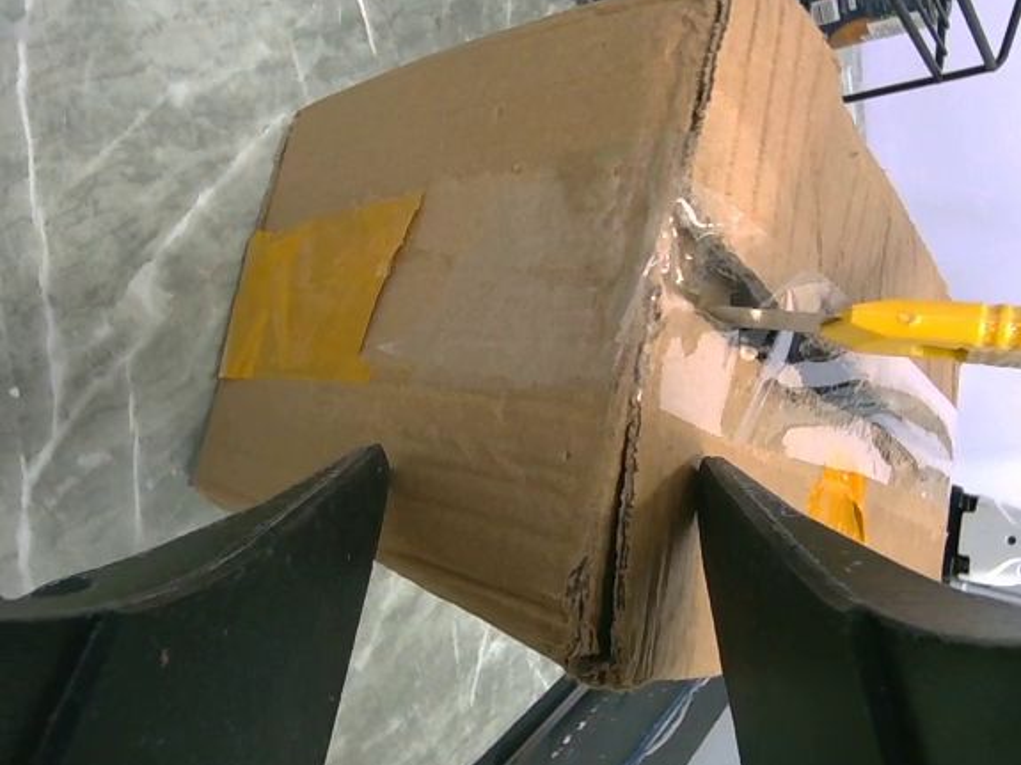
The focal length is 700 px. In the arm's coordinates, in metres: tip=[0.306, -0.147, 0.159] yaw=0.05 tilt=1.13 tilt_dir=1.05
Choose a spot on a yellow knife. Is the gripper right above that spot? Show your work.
Yellow knife: pixel (961, 329)
Spot straight below the gripper: (538, 466)
Offset right in the image ≈ 0.030 m
Offset up in the image ≈ 0.029 m
Image right, in the arm's axes = (cos(yaw), sin(yaw)) = (cos(0.05), sin(0.05)) = (0.999, 0.050)
Image up, in the arm's axes = (-sin(yaw), cos(yaw)) = (-0.050, 0.999)
Move = offset right × image right + offset up × image up = 0.030 × (0.999, 0.050) + 0.029 × (-0.050, 0.999) = (0.029, 0.030) m
New position = tip + move = (0.306, -0.147) + (0.029, 0.030) = (0.335, -0.117) m
Distance to move = √(0.029² + 0.030²) = 0.042 m
Lined up (within 0.02 m)? 0.042 ≥ 0.02, so no
